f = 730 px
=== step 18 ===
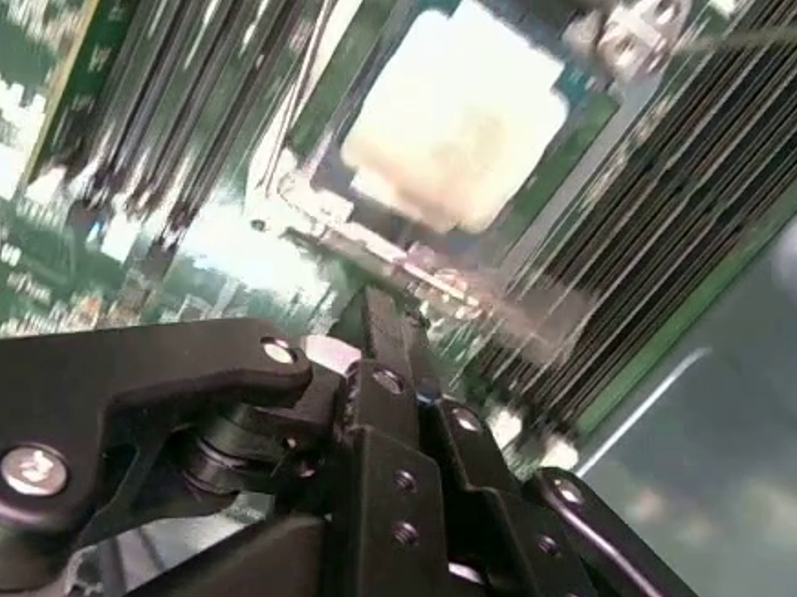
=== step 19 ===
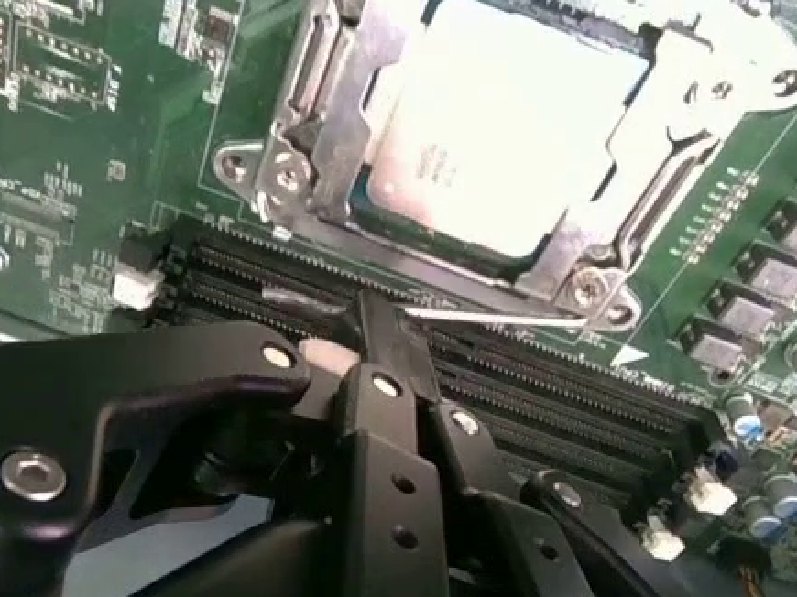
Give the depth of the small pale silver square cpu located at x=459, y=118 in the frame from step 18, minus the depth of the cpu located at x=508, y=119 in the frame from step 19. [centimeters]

3.3 cm

